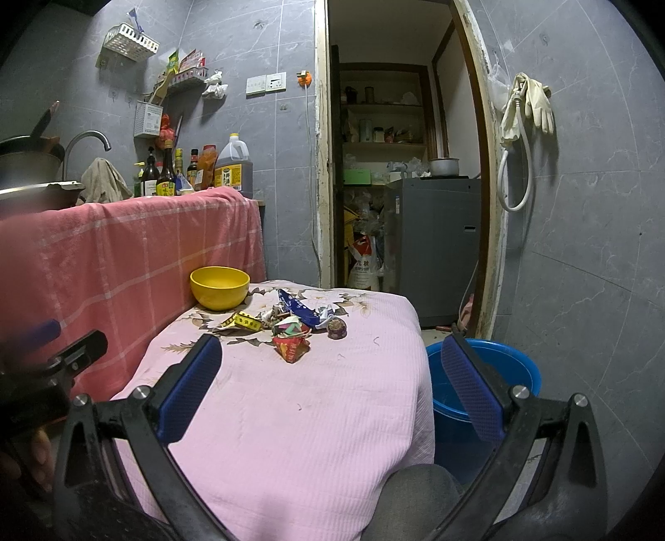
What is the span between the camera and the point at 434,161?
4.398 ft

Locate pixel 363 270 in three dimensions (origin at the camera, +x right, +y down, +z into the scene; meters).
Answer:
(0.264, 0.044, 1.865)

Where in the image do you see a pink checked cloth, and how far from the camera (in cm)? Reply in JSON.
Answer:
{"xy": [137, 250], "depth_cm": 34.1}

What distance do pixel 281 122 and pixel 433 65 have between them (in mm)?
1807

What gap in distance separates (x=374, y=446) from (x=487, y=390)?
0.667 ft

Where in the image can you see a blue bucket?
[454, 388]

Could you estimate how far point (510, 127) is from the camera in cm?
64.5

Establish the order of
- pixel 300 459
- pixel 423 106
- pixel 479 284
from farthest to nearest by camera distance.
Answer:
pixel 423 106 > pixel 479 284 > pixel 300 459

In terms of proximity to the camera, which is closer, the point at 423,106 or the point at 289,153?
the point at 289,153

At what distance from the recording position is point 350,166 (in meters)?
2.109

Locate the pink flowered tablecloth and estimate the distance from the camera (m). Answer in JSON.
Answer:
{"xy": [316, 408], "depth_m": 0.256}

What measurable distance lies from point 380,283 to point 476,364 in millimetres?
1873

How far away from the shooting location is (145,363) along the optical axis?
30.6cm

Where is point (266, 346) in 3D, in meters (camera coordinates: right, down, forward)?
(-0.096, 0.127, 0.377)

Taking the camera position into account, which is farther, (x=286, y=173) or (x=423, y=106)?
(x=423, y=106)

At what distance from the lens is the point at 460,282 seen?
1.292m

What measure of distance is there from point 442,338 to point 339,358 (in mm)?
1161

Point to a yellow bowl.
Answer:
(219, 287)

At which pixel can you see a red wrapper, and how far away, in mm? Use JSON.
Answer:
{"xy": [291, 348], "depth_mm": 335}

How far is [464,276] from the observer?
1283mm

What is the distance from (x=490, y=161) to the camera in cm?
83.8

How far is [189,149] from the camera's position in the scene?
3.036ft
